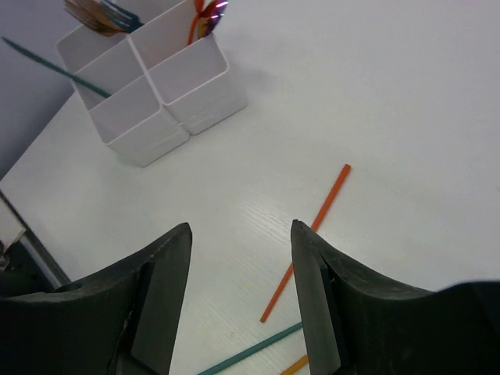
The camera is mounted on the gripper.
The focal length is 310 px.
Q: By how much, and which way, is the teal stick located at column 248, row 351 off to the side of the gripper? In m, please.
A: 0.003 meters to the right
Q: lateral offset of the orange stick located at column 346, row 169 from the gripper fingers? In m, please.
A: 0.109 meters to the right
Q: How far ahead of the fingertips is the orange stick located at column 346, row 169, measured along the gripper's pointing direction? In m, please.
A: 0.150 meters
